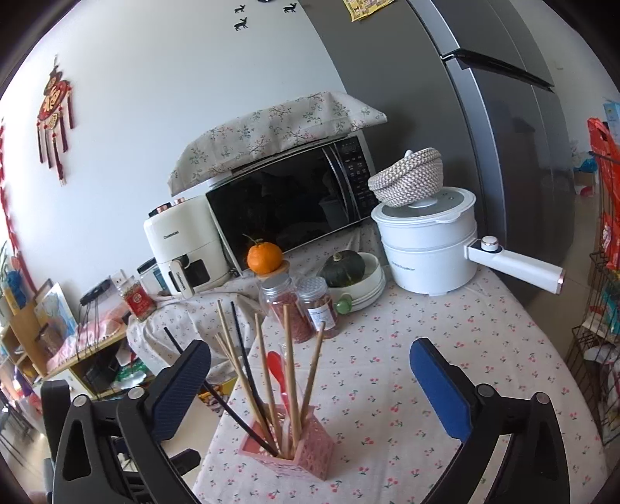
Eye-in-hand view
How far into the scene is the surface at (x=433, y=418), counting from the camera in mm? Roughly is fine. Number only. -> 249
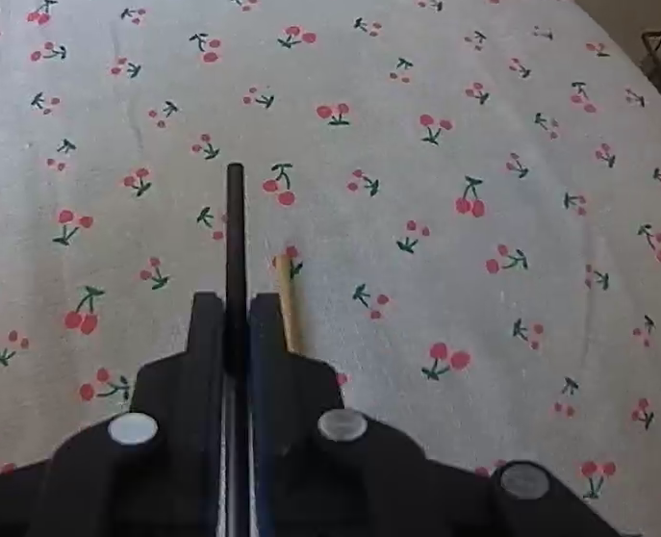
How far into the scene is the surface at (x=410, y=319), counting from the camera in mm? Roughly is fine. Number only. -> 208
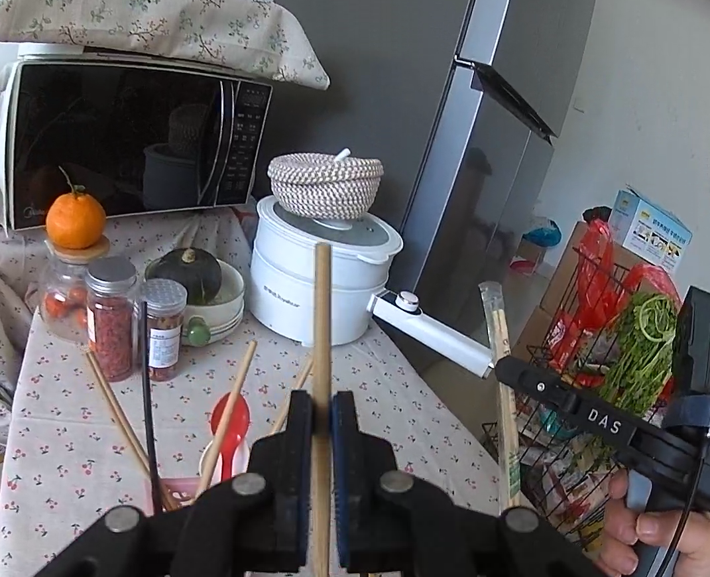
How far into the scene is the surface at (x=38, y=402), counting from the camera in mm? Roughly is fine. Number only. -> 351
